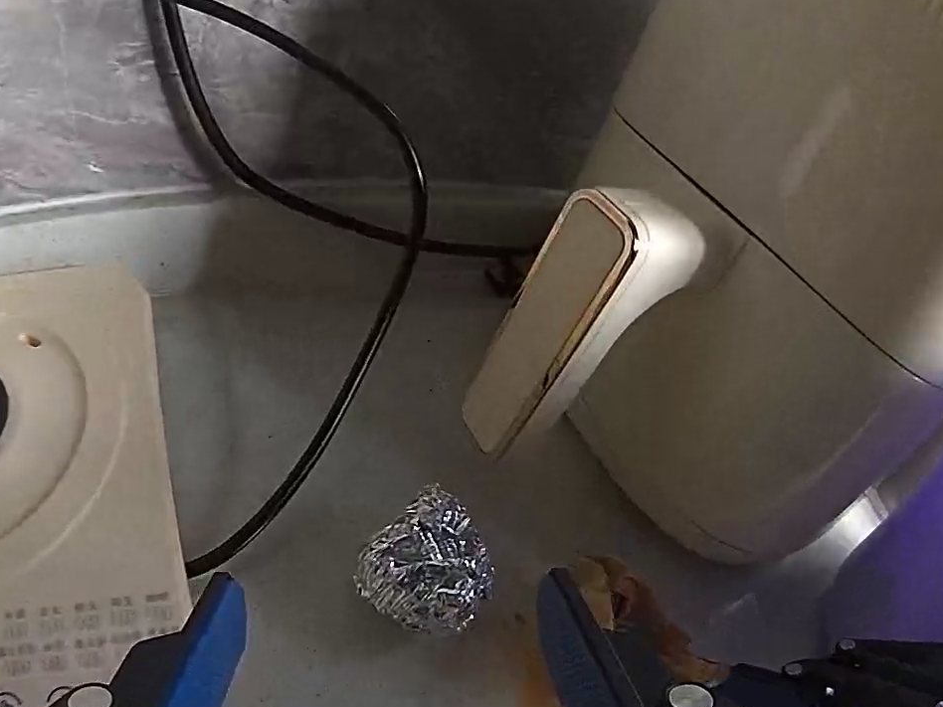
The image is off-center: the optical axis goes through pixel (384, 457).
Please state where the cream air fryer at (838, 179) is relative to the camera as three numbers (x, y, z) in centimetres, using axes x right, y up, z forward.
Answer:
13.9, 7.7, 13.9
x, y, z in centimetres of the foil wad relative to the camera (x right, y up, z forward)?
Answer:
1.1, -4.2, 18.0
